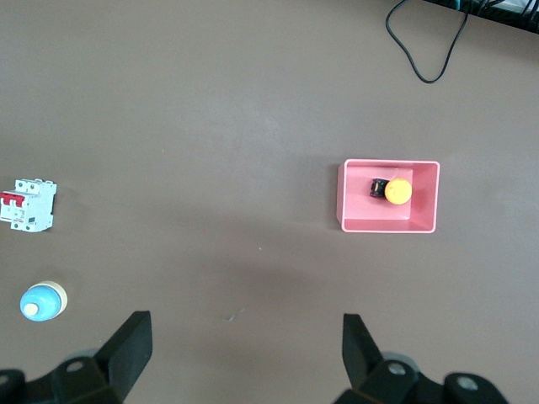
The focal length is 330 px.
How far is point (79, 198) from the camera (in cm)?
53.9
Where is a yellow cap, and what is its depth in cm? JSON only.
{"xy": [397, 188], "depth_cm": 46.9}
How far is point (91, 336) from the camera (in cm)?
56.7
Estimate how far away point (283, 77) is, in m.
0.530
